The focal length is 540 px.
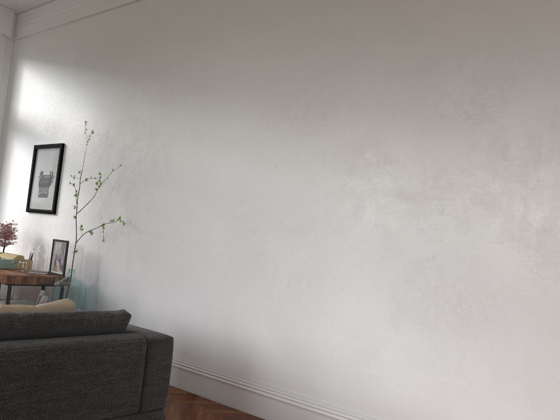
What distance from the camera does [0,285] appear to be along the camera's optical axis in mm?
6335

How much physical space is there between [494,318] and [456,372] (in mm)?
395

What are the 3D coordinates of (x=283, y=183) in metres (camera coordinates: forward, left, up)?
(4.15, -0.03, 0.20)

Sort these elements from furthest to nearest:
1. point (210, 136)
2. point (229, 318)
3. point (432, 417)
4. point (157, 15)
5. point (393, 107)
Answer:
point (157, 15) > point (210, 136) > point (229, 318) > point (393, 107) > point (432, 417)

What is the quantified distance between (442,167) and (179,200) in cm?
244

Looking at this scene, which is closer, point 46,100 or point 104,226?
point 104,226

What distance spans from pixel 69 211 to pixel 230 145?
7.98ft

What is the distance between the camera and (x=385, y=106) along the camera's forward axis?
369 cm

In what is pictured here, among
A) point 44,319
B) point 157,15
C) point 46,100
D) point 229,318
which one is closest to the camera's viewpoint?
point 44,319

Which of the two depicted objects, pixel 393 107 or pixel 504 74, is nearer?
pixel 504 74

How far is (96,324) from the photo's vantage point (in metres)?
3.12

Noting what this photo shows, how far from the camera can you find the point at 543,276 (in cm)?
294

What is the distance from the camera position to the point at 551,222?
2.96 meters

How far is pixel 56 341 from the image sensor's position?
281 centimetres

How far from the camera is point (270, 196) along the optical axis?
166 inches

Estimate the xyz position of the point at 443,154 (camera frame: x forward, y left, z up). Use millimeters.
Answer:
(3393, -1027, 347)

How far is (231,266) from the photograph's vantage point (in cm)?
438

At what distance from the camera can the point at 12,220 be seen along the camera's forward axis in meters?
6.23

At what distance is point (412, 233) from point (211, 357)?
78.4 inches

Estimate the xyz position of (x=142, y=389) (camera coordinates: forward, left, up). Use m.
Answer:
(3.20, 0.82, -1.07)

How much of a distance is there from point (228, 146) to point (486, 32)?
7.14 feet

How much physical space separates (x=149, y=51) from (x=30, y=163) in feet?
7.71

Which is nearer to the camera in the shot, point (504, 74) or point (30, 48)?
point (504, 74)
